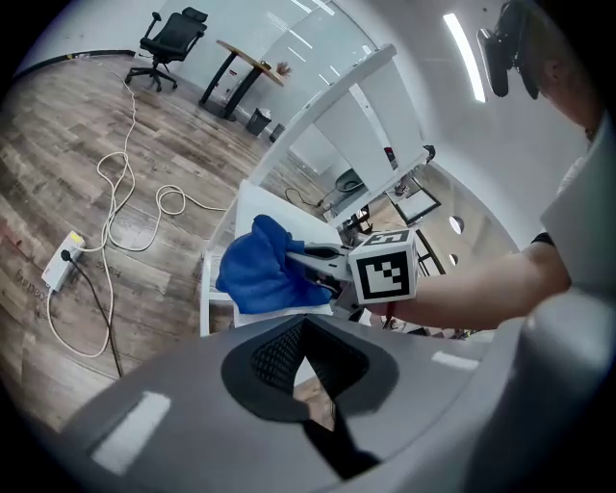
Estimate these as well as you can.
What's the depth of the cloth at (258, 272) in this frame, in m? Just the number. Answer: 0.20
Note to self: check how much farther point (303, 142) is from the camera than point (329, 224). [m] Just the number. Answer: 1.80
Please tell me the depth of the seat at (245, 208) as seen from the camera. [m] Just the number. Answer: 0.26
Find the depth of point (244, 119). [m] Just the number. Answer: 1.74
Is point (270, 130) in front of point (296, 122), as seen from the camera? Answer: no
Point (307, 209) or point (321, 281): which one is farther away from the camera? Answer: point (307, 209)
what is distance between point (303, 142) and the cloth at (258, 272)
[m] Just the number. Answer: 2.86
